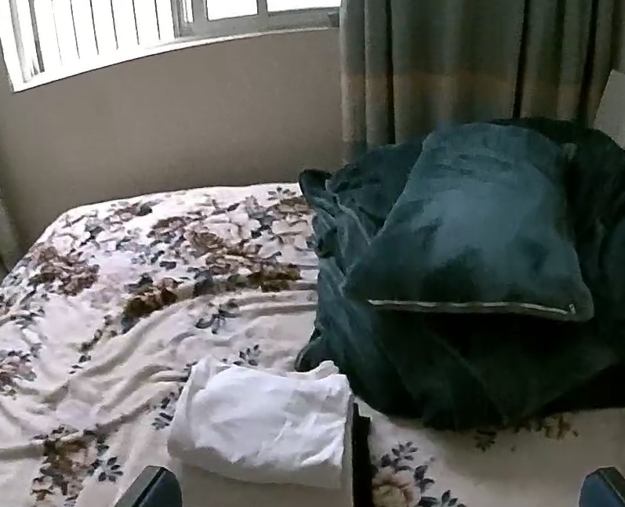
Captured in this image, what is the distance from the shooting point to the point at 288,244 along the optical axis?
126.0 centimetres

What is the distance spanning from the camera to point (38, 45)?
1693 millimetres

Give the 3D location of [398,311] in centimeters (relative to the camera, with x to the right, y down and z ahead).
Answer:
(14.0, 9.4, 77.7)

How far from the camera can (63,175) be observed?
183.1cm

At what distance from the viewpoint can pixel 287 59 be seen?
5.135 ft

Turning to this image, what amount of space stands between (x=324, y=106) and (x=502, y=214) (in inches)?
39.78

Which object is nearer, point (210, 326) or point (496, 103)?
point (210, 326)

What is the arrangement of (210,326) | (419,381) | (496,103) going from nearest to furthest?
(419,381) < (210,326) < (496,103)

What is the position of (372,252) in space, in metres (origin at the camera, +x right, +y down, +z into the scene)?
(0.103, -0.002, 0.835)

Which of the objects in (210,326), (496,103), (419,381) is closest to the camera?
(419,381)

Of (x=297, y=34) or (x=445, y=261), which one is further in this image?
(x=297, y=34)

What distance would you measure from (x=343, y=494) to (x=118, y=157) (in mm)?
1617

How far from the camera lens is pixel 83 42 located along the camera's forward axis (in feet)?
5.657

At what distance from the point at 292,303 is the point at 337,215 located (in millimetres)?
249

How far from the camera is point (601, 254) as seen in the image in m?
0.756

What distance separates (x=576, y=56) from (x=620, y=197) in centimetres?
71.6

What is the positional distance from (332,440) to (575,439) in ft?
1.379

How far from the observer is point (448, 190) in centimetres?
88.9

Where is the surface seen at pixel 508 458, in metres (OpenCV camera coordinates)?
(0.306, 0.319, 0.667)

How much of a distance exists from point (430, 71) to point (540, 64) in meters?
0.359

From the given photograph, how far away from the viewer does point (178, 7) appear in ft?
5.288

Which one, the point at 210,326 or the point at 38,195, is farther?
the point at 38,195

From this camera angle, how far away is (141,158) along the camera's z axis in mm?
1779
